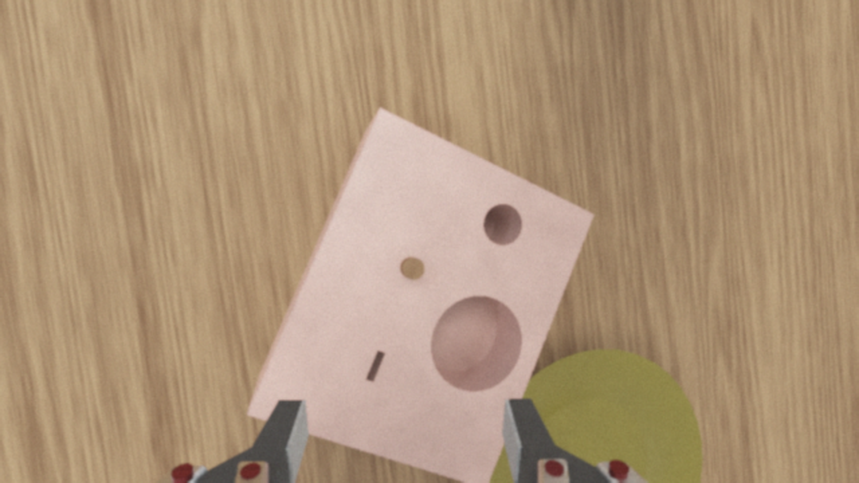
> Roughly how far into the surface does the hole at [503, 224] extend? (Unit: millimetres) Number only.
36
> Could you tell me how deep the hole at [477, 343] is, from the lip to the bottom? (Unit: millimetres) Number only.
33
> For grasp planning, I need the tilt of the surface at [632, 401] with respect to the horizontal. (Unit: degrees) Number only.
26
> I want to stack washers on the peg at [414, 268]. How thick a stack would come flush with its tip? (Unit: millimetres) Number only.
8
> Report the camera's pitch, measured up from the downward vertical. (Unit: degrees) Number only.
14
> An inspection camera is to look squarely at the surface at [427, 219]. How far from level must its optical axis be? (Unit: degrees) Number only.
90
